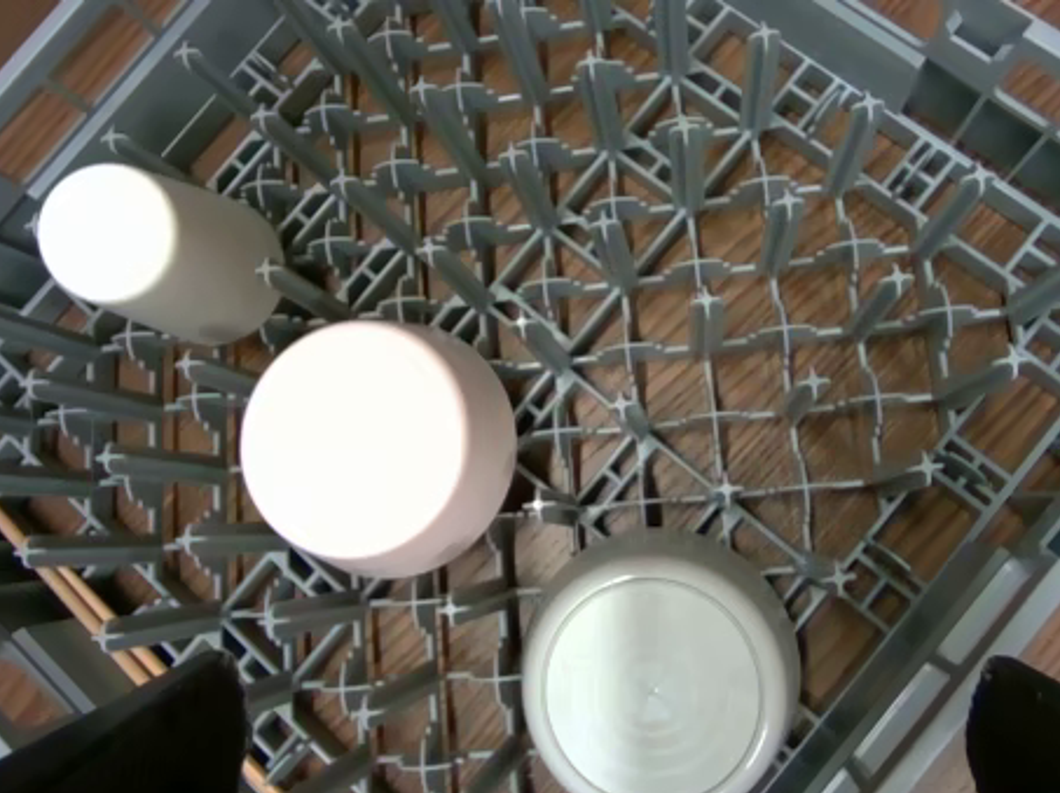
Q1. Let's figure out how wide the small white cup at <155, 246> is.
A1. About 6.1 cm across.

